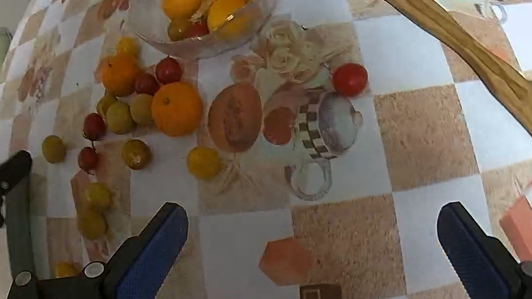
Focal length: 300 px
Of the two sideways gaps around the lone red tomato near x=350, y=80, is the gap to the left border the smaller one?
a. no
b. yes
Answer:
a
If the robot turns its camera a little to the left, does the lone red tomato near x=350, y=80 move toward the middle of the view?
a. no
b. yes
Answer:
a
